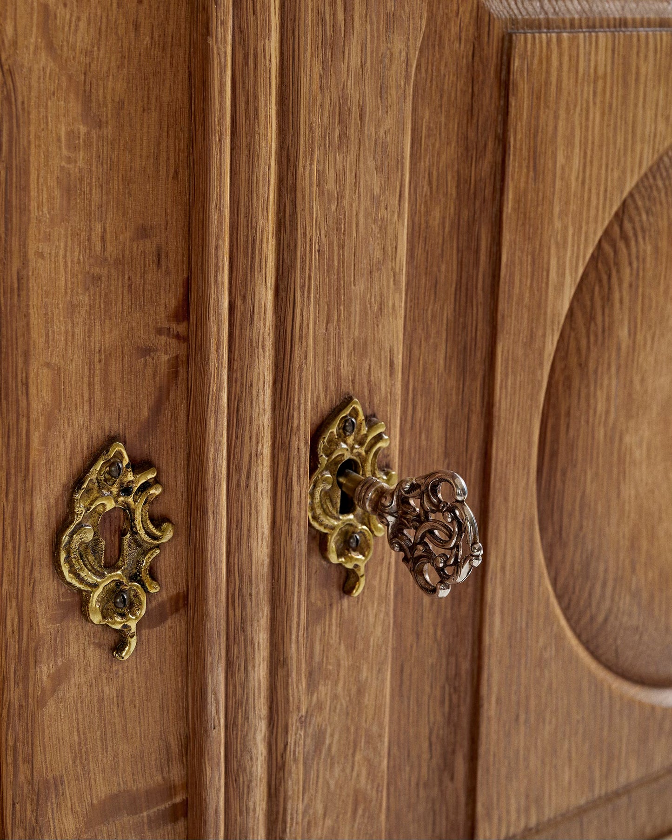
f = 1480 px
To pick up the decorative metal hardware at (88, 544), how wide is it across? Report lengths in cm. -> roughly 3.7 centimeters
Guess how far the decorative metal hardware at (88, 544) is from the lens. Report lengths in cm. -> roughly 50.4 centimeters
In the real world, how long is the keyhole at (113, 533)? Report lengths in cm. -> roughly 2.0 centimeters
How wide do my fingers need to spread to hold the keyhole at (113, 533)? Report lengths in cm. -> roughly 0.9 centimeters
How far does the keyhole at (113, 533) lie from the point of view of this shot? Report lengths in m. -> roughly 0.512 meters
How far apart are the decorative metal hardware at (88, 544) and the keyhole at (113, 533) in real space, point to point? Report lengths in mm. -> roughly 11 millimeters
